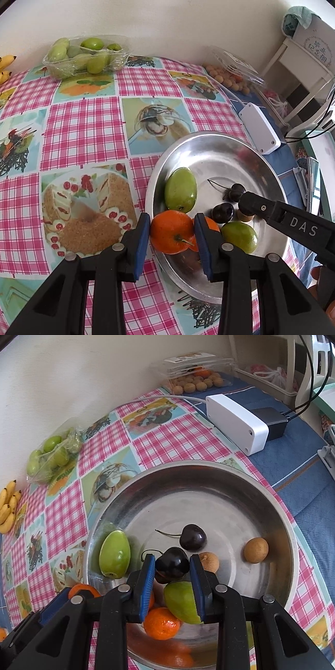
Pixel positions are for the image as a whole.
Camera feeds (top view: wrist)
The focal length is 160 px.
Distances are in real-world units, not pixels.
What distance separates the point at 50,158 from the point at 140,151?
0.127 m

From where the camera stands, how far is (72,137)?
192 mm

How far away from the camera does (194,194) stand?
17.2 centimetres

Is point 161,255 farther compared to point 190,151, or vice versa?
point 190,151

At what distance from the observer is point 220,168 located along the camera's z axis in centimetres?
23.9

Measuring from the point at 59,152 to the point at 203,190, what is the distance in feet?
0.673

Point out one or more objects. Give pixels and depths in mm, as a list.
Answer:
- steel bowl [204, 147]: 227 mm
- orange mandarin [170, 231]: 110 mm

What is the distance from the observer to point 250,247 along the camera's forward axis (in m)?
0.157

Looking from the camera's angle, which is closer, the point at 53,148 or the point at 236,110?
the point at 53,148

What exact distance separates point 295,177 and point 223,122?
249mm

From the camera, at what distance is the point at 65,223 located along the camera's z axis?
0.468 feet

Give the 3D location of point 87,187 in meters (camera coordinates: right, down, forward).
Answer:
(-0.095, 0.023, 0.169)

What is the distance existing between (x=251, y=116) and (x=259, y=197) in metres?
0.240

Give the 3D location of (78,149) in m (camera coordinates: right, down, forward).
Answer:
(-0.119, -0.026, 0.188)

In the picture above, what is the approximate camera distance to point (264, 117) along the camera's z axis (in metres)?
0.295

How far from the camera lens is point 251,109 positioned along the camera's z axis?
0.302 meters

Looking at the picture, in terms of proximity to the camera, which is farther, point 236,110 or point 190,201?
point 236,110

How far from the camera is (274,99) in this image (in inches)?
18.18
